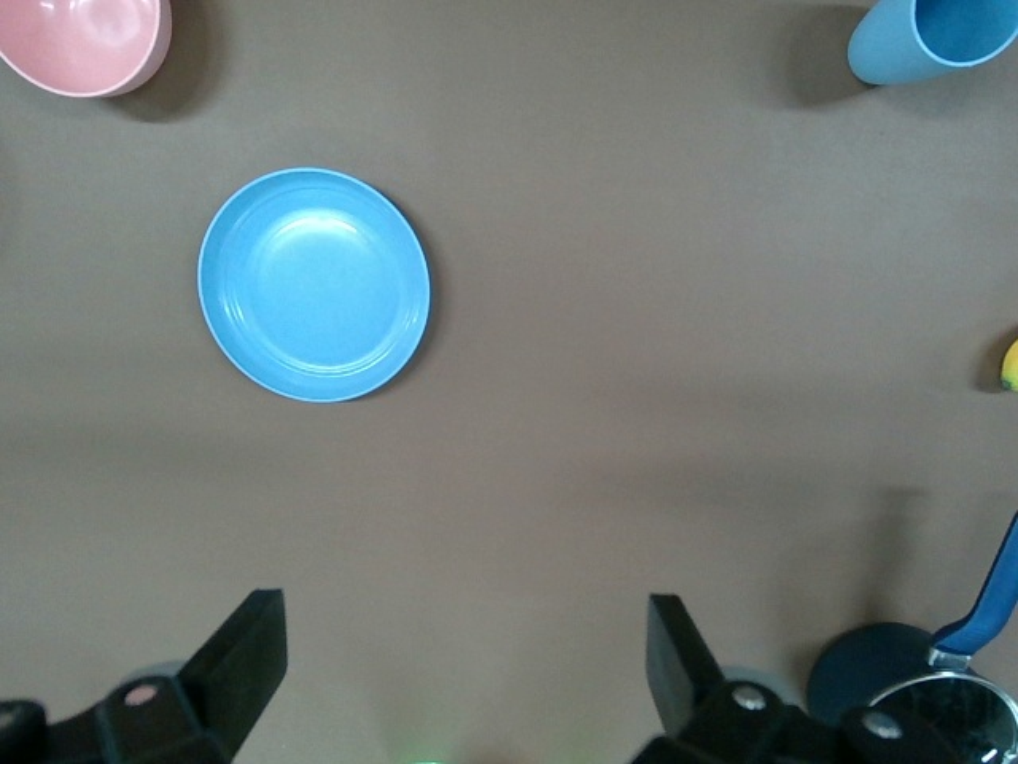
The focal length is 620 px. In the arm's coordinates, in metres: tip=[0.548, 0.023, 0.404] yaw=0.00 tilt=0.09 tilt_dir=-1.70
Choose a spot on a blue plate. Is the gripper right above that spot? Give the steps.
Blue plate: pixel (312, 269)
Spot straight below the gripper: (501, 358)
Error right in the image ≈ -0.163 m
Error up in the image ≈ 0.082 m
Image right, in the arm's axes = (cos(yaw), sin(yaw)) = (cos(0.00), sin(0.00)) = (1.000, 0.000)
Image up, in the arm's axes = (-sin(yaw), cos(yaw)) = (0.000, 1.000)
Move = error right * image right + error up * image up = -0.163 * (1.000, 0.000) + 0.082 * (0.000, 1.000) = (-0.163, 0.082) m
Target = tip + move = (0.548, 0.023) + (-0.163, 0.082) = (0.385, 0.105) m
Distance to move = sqrt((-0.163)^2 + 0.082^2) = 0.182 m
Lined up (within 0.02 m)? 0.182 >= 0.02, so no
